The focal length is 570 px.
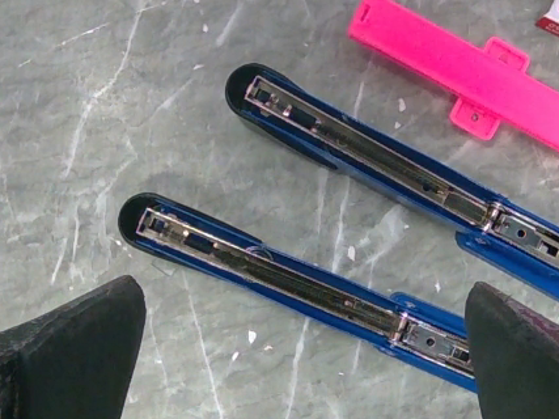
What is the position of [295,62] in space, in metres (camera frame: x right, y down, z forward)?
(0.009, -0.077, 0.300)

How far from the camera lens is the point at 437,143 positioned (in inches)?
11.62

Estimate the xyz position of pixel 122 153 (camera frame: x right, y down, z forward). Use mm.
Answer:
(-80, -29, 300)

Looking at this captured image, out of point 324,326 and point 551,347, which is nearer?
point 551,347

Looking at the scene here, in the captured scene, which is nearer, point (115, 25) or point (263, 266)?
point (263, 266)

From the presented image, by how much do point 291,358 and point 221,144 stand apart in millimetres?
117

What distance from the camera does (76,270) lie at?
0.298 m

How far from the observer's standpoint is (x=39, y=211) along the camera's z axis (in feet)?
0.984

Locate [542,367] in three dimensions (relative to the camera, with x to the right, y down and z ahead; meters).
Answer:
(0.045, 0.027, 0.092)

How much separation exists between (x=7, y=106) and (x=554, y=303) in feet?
1.001

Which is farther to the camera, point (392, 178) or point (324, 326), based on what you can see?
point (324, 326)

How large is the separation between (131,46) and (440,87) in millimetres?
164

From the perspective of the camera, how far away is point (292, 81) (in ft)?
0.980

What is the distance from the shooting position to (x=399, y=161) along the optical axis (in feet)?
0.885

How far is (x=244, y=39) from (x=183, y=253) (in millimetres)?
116

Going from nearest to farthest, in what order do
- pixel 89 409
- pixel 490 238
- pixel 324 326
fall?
1. pixel 89 409
2. pixel 490 238
3. pixel 324 326

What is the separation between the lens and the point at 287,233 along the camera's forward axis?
295mm

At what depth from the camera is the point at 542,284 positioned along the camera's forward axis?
0.281 metres

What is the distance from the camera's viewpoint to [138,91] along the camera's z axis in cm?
30.1

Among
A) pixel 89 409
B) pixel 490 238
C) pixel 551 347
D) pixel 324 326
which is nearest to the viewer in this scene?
pixel 551 347

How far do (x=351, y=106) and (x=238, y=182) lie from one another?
0.071 meters

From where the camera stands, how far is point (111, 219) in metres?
0.299

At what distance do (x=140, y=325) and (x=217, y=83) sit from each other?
0.584ft
